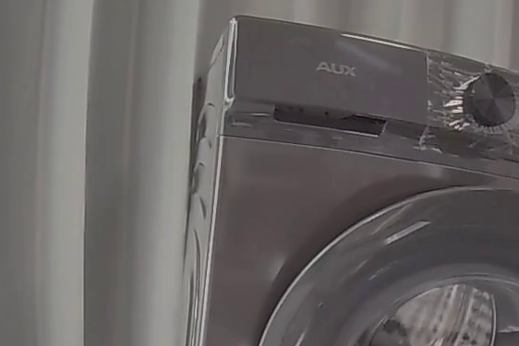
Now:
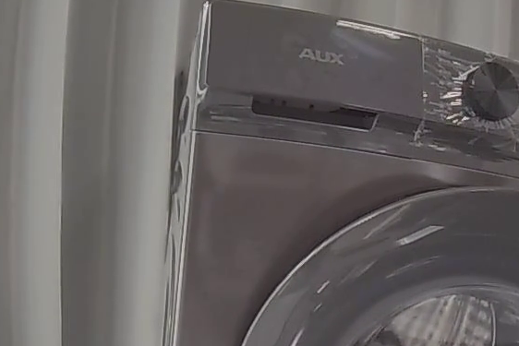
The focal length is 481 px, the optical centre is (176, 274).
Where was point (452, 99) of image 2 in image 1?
[454, 107]
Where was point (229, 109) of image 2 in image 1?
[250, 116]
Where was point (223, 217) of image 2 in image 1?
[247, 214]
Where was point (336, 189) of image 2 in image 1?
[349, 189]
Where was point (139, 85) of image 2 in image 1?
[159, 90]
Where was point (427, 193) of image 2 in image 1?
[429, 192]
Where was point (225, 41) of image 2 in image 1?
[250, 54]
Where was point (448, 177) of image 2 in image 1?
[449, 177]
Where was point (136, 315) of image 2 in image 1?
[155, 308]
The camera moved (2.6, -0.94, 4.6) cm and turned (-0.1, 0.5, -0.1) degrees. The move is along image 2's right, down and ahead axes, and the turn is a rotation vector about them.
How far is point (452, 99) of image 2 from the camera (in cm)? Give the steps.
Match in image 1: (454, 107)
Lens distortion: too large to triangulate
Depth ≈ 41.3 cm
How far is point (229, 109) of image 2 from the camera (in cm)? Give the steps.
Match in image 1: (250, 116)
Lens distortion: too large to triangulate
Depth ≈ 41.8 cm
